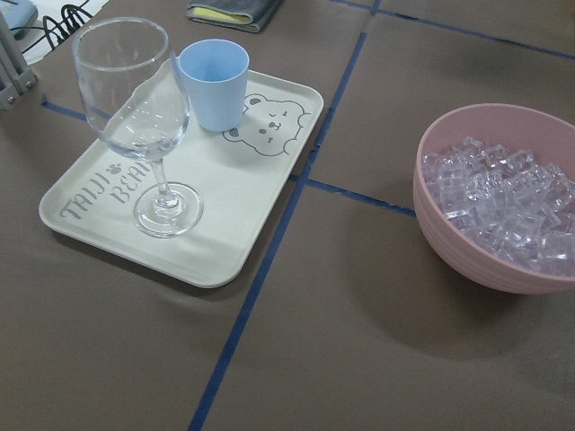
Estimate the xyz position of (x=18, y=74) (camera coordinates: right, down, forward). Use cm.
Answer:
(-32.5, -17.3, 50.1)

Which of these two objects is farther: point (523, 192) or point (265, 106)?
point (265, 106)

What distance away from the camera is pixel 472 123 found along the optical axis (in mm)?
424

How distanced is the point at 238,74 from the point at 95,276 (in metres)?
0.245

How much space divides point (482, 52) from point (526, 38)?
9.7cm

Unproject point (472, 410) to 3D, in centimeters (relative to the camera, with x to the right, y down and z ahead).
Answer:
(14.8, 15.6, 33.6)

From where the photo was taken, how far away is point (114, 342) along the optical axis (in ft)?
1.133

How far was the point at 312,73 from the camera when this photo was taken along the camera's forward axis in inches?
22.15

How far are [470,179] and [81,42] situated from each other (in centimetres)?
34.4

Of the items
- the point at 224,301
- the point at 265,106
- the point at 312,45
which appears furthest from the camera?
the point at 312,45

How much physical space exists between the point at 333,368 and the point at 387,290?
9.1cm

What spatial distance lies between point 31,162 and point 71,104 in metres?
0.094

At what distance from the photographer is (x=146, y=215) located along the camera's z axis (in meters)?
0.412

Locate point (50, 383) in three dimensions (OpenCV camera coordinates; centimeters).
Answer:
(-18.5, 13.0, 32.4)

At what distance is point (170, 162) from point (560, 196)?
1.296ft

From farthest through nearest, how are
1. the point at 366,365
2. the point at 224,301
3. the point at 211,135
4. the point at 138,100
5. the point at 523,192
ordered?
the point at 211,135, the point at 523,192, the point at 224,301, the point at 366,365, the point at 138,100

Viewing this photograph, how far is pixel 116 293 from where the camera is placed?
14.53 inches

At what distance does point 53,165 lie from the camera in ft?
1.450

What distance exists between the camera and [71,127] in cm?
47.5

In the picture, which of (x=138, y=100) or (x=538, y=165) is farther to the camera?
(x=538, y=165)

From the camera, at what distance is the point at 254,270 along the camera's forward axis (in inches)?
15.41

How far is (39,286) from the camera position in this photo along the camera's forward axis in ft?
1.204

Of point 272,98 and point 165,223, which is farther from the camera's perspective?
point 272,98
